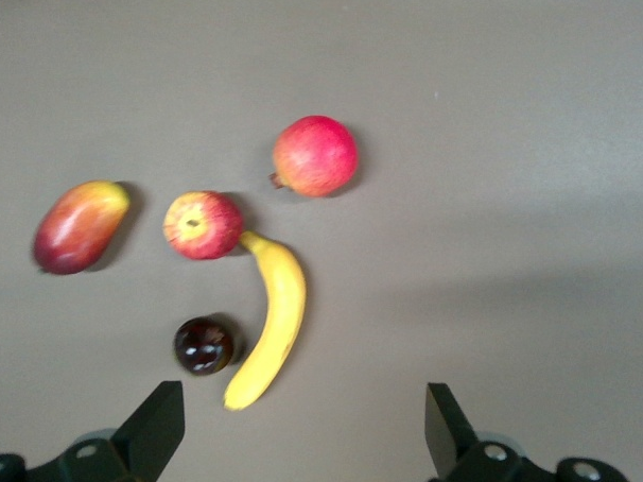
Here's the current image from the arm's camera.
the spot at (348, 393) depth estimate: 17.5 in
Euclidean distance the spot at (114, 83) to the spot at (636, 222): 22.2 in
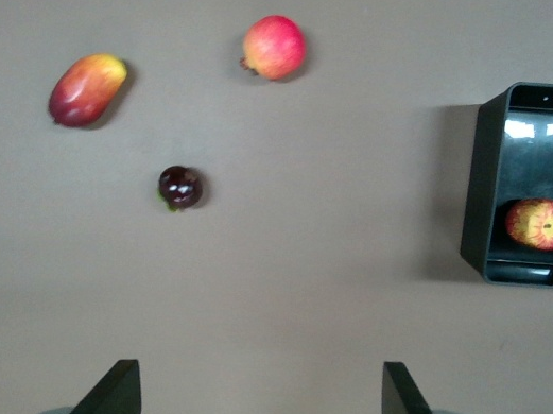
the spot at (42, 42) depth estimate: 23.7 in
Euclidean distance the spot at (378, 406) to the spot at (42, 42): 29.0 in
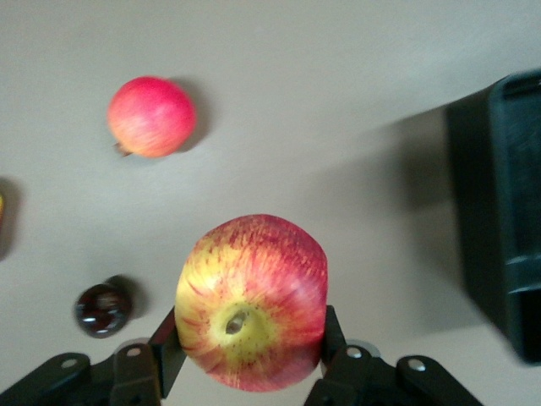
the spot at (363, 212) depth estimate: 14.3 in
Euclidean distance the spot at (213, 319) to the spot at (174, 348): 1.2 in
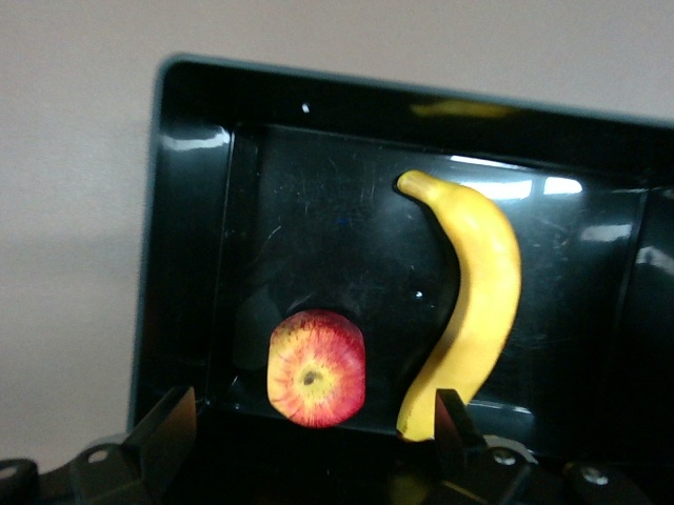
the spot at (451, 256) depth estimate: 11.8 in
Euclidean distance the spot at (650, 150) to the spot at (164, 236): 10.8 in
